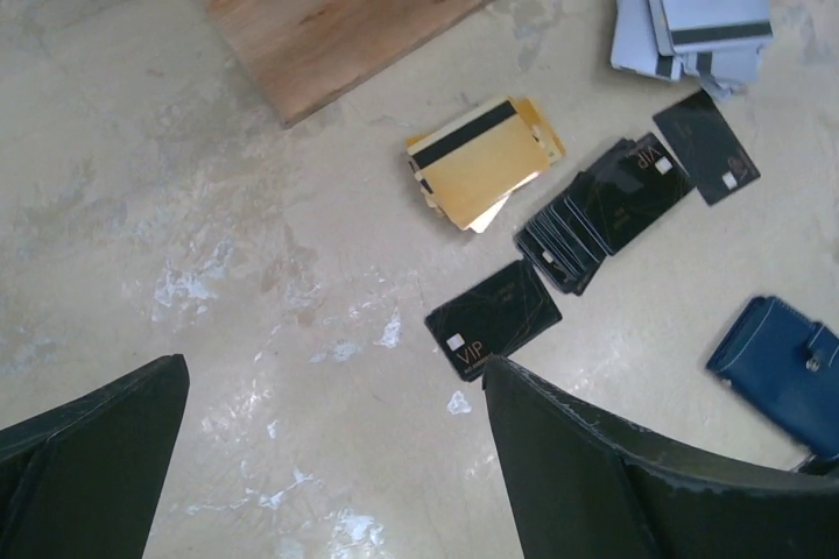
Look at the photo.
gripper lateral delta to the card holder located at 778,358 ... 31.6 cm to the right.
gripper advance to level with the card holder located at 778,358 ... 11.9 cm.
